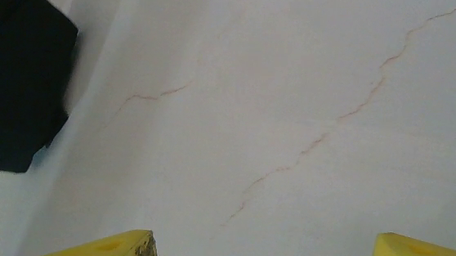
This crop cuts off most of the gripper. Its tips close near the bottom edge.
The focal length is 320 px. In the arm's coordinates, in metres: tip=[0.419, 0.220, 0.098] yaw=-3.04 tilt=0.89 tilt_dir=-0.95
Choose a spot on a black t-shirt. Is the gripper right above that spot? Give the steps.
Black t-shirt: pixel (28, 76)
Spot straight below the gripper: (349, 236)
Gap right in the picture: about -0.293 m
Gap up in the picture: about 0.142 m
Picture right, in the arm's axes = (cos(yaw), sin(yaw)) = (cos(-3.04), sin(-3.04)) = (-0.995, -0.101)
Picture up, in the arm's axes = (-sin(yaw), cos(yaw)) = (0.101, -0.995)
Move = gap right * picture right + gap up * picture up = -0.293 * (-0.995, -0.101) + 0.142 * (0.101, -0.995) = (0.306, -0.112) m
Target = tip + move = (0.419, 0.220) + (0.306, -0.112) = (0.725, 0.108) m
Distance to move = sqrt(0.306^2 + (-0.112)^2) = 0.326 m
Lined up (within 0.02 m)? 0.326 >= 0.02, so no
